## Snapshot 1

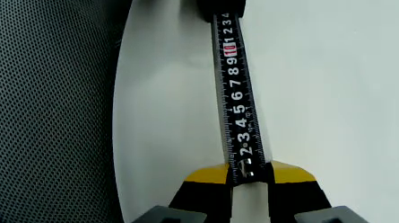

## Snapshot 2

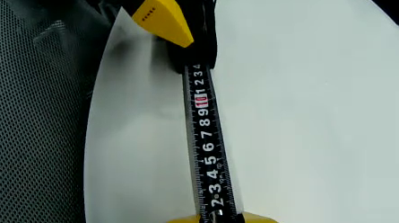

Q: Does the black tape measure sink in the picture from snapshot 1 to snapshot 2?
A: Yes.
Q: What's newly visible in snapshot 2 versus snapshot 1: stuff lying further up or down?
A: Up.
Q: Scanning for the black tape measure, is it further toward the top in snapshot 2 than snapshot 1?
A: No.
